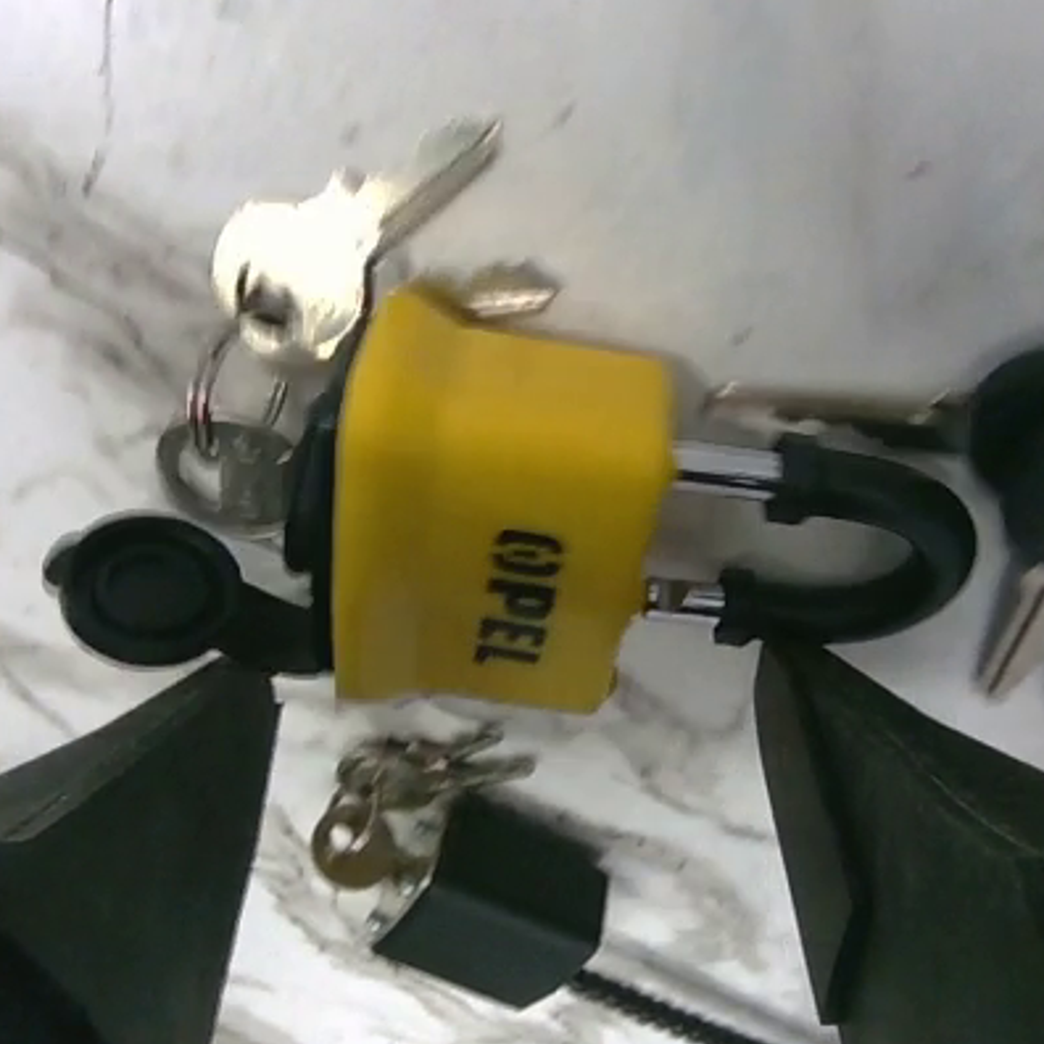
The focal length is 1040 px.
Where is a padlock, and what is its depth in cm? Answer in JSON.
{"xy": [483, 473], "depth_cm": 10.5}
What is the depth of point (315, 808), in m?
0.188
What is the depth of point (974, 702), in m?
0.150
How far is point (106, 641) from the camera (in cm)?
12.6
